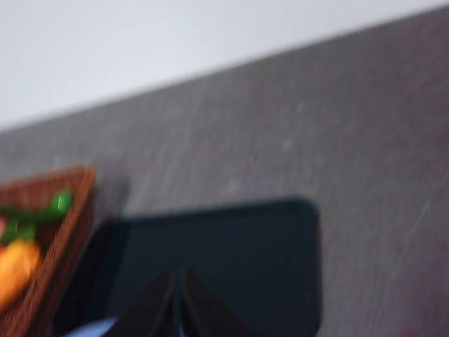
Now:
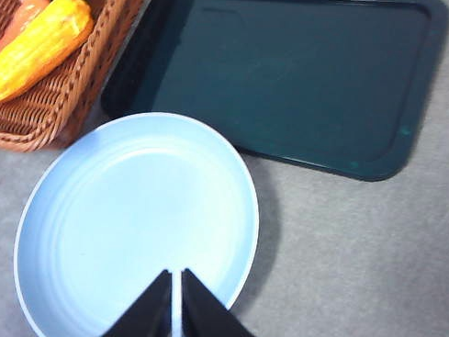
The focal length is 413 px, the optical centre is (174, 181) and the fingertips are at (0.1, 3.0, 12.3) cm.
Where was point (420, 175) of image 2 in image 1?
[333, 334]
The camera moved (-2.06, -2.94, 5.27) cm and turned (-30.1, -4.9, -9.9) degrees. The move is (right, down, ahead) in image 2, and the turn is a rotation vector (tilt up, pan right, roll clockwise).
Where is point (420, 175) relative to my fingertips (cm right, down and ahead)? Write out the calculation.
Match in image 1: (333, 334)
Lens distortion: small
Without the rotation = (333, 334) rotated by (30.1, 4.9, 9.9) degrees = (354, 139)
Parallax in x = 354 − 420 = -66 px
Pixels from centre = 354 − 174 = 180 px
Depth = (focal length × move right − pixels from centre × move ahead) ÷ parallax = (413 × (-2.06) − 180 × 5.27) ÷ (-66) = (-850.78 − 948.6) ÷ (-66) = -1799.38 ÷ (-66) = 27.3 cm
Right of the camera ≈ 16.1 cm
Down from the camera ≈ -0.4 cm
Offset = (right, down, depth) − fingertips = (16.1, -0.4, 27.3) − (0.1, 3.0, 12.3) = (16.0, -3.4, 15.0) cm
Between the fingers? no
